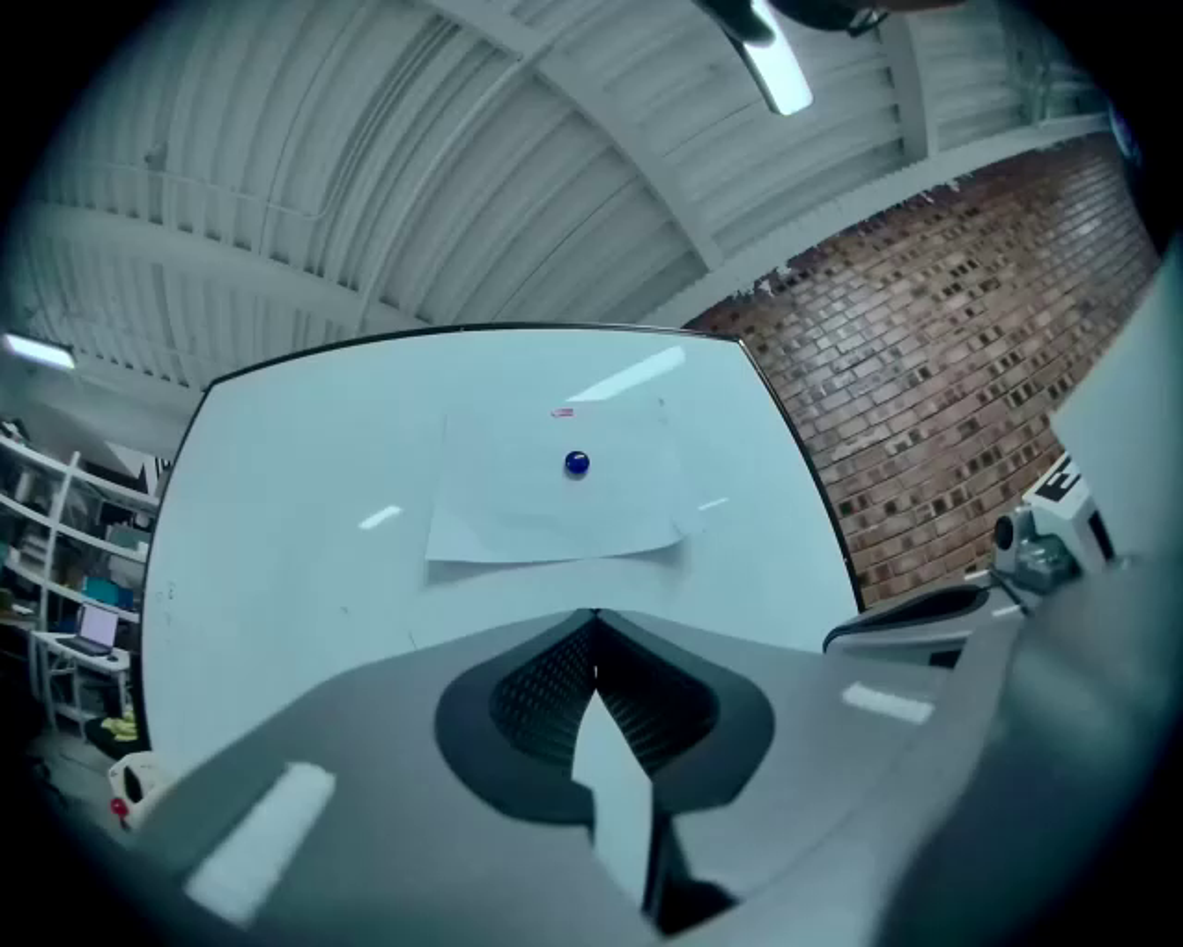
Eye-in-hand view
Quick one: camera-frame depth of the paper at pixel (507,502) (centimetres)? 30
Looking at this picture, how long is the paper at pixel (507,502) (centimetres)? 30
